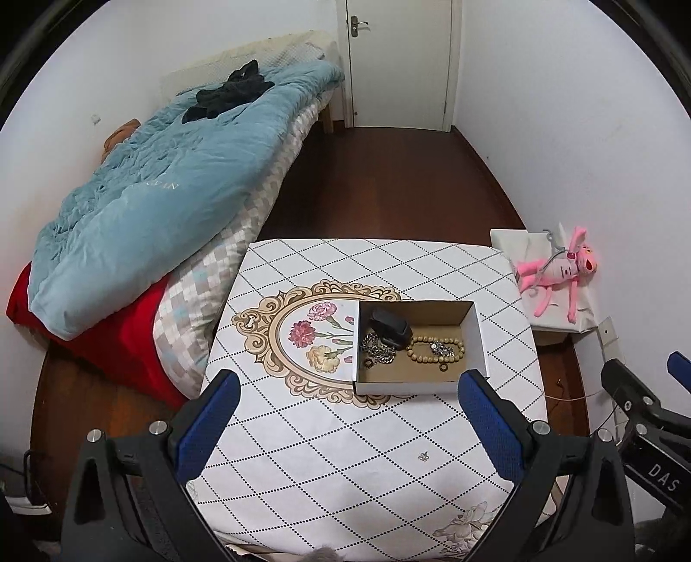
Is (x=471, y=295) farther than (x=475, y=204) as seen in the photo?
No

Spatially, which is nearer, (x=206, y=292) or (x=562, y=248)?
(x=206, y=292)

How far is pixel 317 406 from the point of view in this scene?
1.155 ft

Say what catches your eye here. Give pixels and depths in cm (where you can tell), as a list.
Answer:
- pink plush toy (556, 273): 68.0 cm
- black band (390, 329)
- open cardboard box (474, 342): 34.4 cm
- patterned cloth (328, 458): 30.8 cm
- silver chain (377, 348)
- beaded bracelet (433, 348)

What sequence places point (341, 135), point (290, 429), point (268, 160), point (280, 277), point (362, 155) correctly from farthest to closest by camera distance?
point (341, 135)
point (362, 155)
point (268, 160)
point (280, 277)
point (290, 429)

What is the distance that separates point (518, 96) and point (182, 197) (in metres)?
1.462

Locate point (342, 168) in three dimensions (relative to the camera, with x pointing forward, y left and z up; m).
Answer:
(1.519, 0.029, 0.773)

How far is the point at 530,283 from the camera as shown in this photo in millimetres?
716

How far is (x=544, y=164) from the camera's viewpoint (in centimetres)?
79.2

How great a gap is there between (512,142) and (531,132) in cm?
20.4

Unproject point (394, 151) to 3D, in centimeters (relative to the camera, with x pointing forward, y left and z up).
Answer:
(165.0, -33.4, 99.4)

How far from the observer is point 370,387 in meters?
0.318

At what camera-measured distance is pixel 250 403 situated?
0.355 meters

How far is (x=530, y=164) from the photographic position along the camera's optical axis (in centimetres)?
90.5

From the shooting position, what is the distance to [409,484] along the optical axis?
279 millimetres

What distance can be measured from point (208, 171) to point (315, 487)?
0.625 m

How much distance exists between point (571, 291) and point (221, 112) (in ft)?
5.622

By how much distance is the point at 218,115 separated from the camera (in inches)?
40.24
